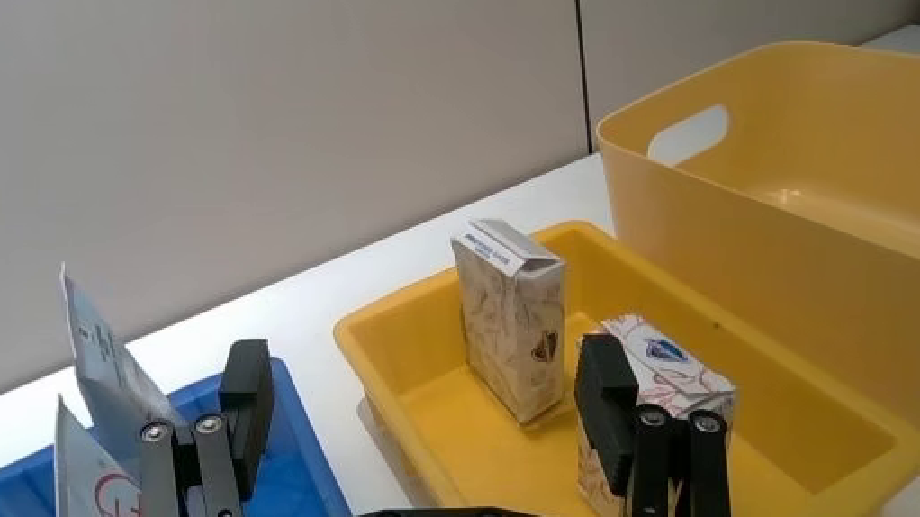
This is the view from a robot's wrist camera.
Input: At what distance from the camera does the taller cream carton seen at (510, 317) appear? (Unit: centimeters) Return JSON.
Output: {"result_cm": 38.6}
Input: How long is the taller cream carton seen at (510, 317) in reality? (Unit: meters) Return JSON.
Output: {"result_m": 0.117}
